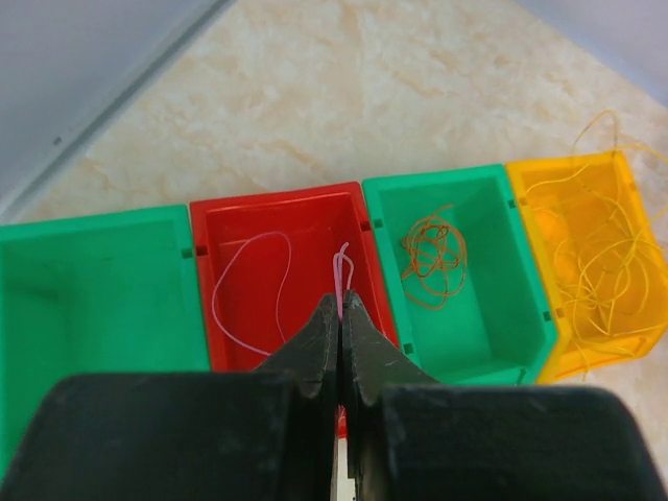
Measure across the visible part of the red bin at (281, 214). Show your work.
True size ≈ 11.7 cm
Edge pixels: (201, 288), (377, 264)
Size in pixels = √((377 - 201)² + (288 - 264)²) = 178 px
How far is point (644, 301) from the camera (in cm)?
34.1
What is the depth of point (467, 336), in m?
0.362
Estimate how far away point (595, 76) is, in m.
0.477
